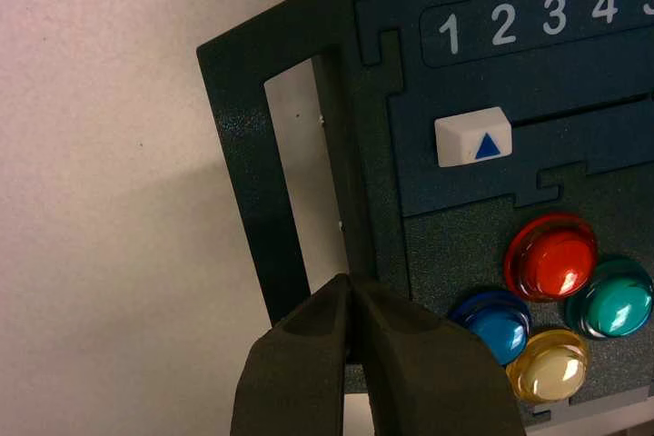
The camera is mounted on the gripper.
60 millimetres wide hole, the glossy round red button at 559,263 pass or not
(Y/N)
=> Y
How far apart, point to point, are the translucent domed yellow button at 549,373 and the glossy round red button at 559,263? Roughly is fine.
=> Close to 47 millimetres.
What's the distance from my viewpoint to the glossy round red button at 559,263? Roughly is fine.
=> Looks like 125 millimetres.
